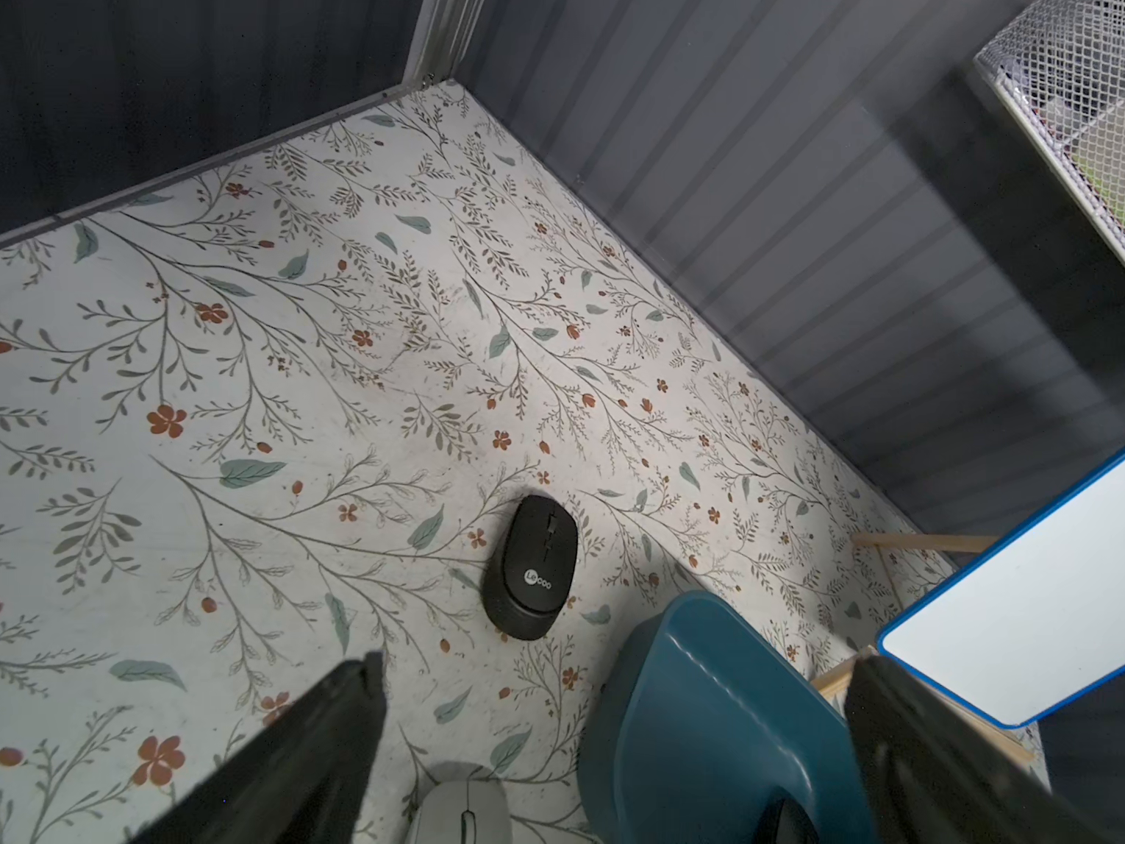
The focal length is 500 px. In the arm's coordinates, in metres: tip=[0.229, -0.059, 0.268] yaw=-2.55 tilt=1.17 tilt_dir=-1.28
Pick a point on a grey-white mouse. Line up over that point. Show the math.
Grey-white mouse: pixel (465, 814)
Going straight down, the gripper lands at: (347, 738)
Offset right in the image ≈ 0.063 m
Offset up in the image ≈ -0.032 m
Image right, in the arm's axes = (cos(yaw), sin(yaw)) = (cos(-2.55), sin(-2.55)) = (-0.830, -0.558)
Image up, in the arm's axes = (-sin(yaw), cos(yaw)) = (0.558, -0.830)
Move = offset right × image right + offset up × image up = 0.063 × (-0.830, -0.558) + (-0.032) × (0.558, -0.830) = (-0.070, -0.009) m
Goal = tip + move = (0.229, -0.059) + (-0.070, -0.009) = (0.159, -0.068) m
Distance to move = √((-0.070)² + (-0.009)²) = 0.071 m
Lined up before the move (within 0.02 m)? 0.071 ≥ 0.02, so no
